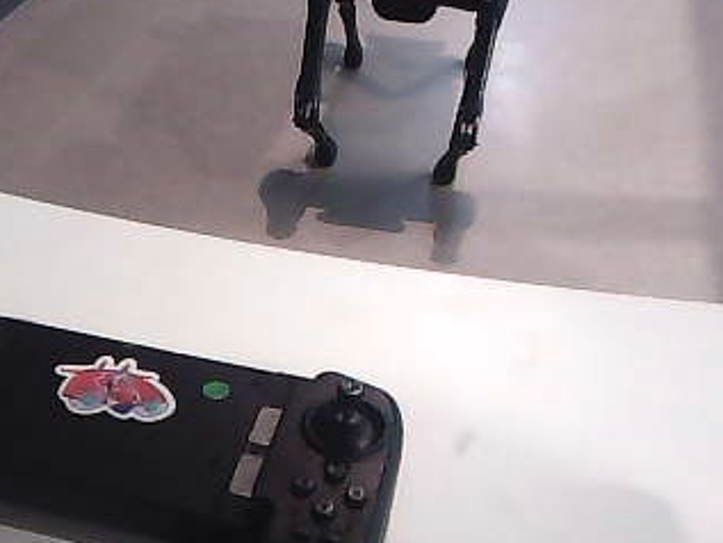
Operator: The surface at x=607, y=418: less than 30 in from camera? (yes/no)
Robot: Yes
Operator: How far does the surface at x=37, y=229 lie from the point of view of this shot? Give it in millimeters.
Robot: Around 512 mm
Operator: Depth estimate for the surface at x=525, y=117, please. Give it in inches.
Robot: Around 82.7 in
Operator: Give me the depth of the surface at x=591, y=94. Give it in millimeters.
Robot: Around 2200 mm
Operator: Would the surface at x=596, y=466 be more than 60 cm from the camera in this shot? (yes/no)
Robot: No
